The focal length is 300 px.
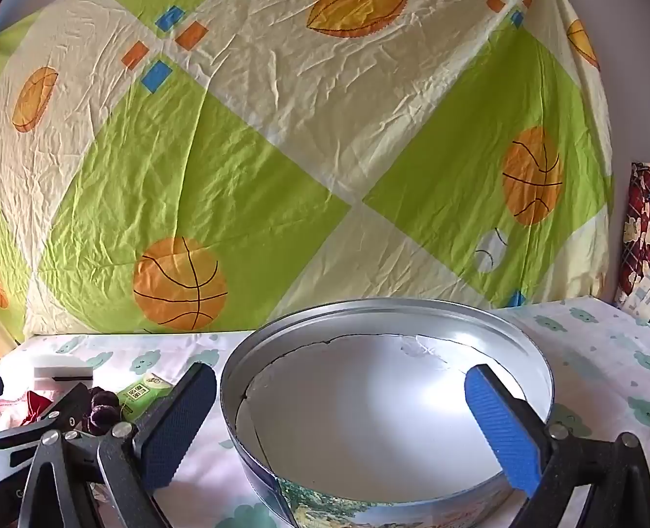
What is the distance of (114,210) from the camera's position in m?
0.335

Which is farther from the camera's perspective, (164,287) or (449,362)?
(164,287)

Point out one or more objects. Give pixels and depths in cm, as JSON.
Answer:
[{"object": "empty tin", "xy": [361, 518], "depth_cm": 10.1}]

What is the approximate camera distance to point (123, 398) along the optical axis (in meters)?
0.223

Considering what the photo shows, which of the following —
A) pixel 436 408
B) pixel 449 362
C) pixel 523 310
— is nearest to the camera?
pixel 436 408

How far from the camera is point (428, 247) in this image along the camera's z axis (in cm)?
41.3

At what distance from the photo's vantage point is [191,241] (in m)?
0.359

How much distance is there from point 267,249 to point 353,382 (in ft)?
0.645

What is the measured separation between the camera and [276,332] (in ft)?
1.002

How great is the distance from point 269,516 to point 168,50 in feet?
1.680

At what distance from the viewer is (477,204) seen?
1.296 ft

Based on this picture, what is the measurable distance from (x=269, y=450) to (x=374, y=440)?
0.085 m

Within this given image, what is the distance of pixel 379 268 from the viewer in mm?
418

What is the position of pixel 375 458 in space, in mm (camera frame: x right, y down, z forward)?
(37, 148, 190)

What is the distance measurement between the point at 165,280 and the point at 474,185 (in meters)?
0.459

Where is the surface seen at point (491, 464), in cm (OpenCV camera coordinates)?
(12.2, 14.8, 15.9)

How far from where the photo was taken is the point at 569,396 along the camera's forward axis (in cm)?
20.4

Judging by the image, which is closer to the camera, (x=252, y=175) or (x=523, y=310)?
(x=252, y=175)
